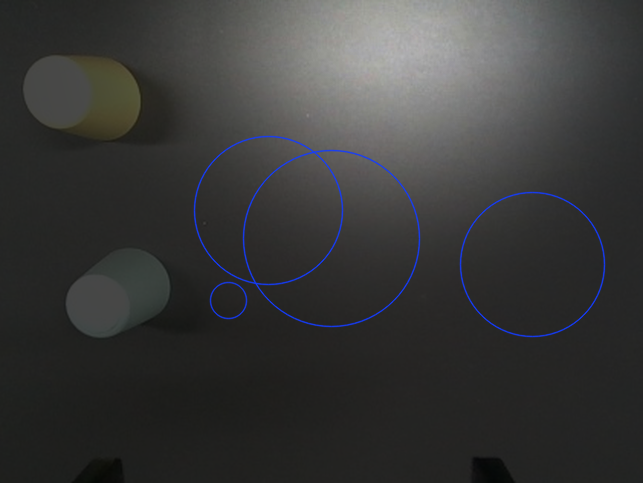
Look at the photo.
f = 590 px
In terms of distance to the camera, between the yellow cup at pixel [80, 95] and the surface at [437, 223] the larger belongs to the surface at [437, 223].
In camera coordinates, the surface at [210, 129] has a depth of 0.558 m.
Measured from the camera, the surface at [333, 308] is 0.579 m away.
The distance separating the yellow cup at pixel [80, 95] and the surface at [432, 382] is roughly 0.414 m.
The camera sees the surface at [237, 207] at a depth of 0.568 m.
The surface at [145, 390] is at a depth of 0.604 m.
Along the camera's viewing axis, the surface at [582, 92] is 0.535 m out.
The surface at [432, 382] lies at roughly 0.586 m from the camera.
